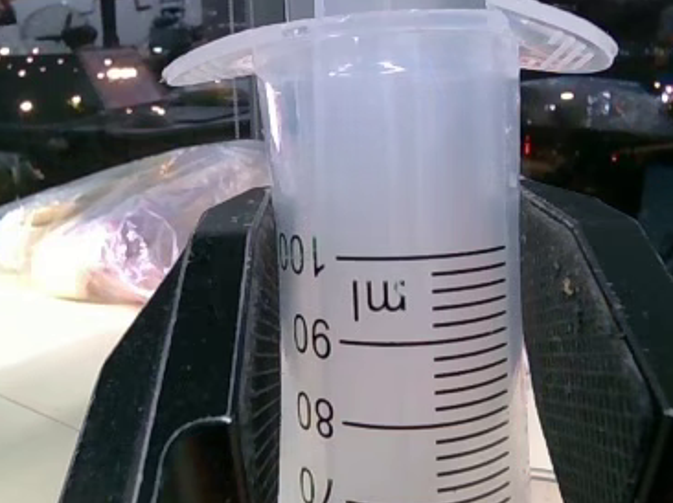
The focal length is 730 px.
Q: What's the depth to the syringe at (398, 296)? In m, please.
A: Maybe 0.087m.
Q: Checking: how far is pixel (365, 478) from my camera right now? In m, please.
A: 0.093m, roughly.
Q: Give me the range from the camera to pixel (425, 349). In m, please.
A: 0.088m from the camera.
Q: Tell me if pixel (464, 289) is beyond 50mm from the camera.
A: yes
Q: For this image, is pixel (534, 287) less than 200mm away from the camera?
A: yes
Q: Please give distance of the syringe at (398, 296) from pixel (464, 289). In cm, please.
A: Straight line: 0.8cm.
